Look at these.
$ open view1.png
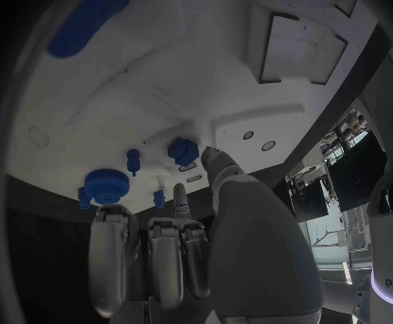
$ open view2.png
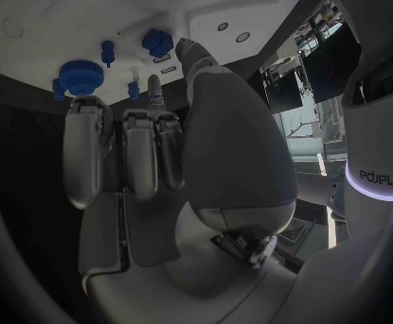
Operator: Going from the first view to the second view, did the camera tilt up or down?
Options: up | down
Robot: down
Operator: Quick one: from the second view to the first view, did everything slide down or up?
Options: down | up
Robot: down
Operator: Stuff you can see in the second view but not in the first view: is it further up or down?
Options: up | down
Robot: down
